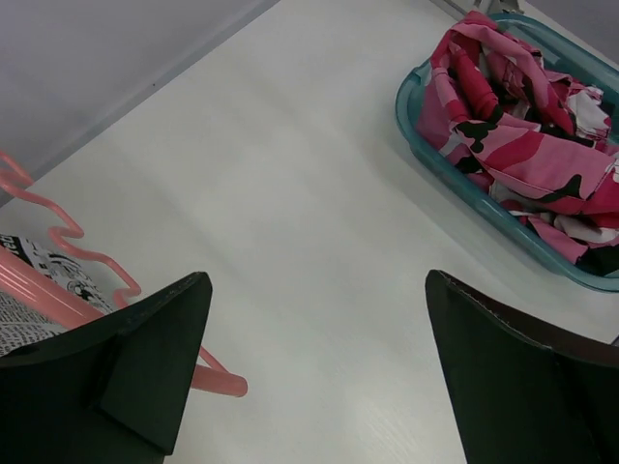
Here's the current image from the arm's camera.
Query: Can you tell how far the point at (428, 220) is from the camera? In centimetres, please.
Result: Estimated at 51.6 cm.
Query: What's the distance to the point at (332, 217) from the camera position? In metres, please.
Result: Roughly 0.526 m.
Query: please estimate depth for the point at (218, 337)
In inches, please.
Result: Depth: 19.3 in.
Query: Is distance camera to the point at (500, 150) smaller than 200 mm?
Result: No.
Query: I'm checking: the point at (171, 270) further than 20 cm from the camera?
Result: Yes.
